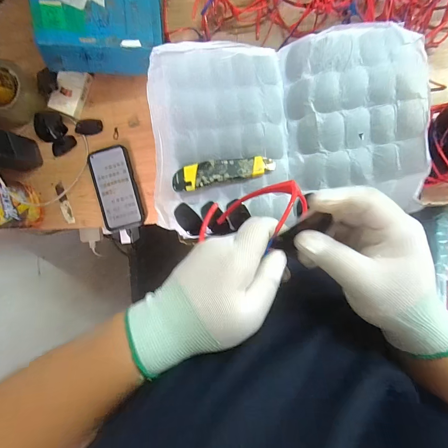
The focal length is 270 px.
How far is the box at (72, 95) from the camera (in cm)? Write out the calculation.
Edges: (83, 72), (68, 117)
Real size across the line of sight ≈ 9.2 cm
Apparent size = √((83 - 68)² + (117 - 72)²) = 47 px
Depth = focal length × real size / apparent size = 270 × 9.2 / 47 = 52.9 cm
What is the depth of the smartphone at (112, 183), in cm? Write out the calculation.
Edges: (105, 148), (127, 228)
Real size across the line of sight ≈ 16.6 cm
Apparent size = √((127 - 105)² + (228 - 148)²) = 83 px
Depth = focal length × real size / apparent size = 270 × 16.6 / 83 = 54.0 cm
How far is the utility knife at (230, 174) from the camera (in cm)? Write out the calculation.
Edges: (172, 182), (273, 160)
Real size across the line of sight ≈ 15.8 cm
Apparent size = √((273 - 172)² + (182 - 160)²) = 103 px
Depth = focal length × real size / apparent size = 270 × 15.8 / 103 = 41.4 cm
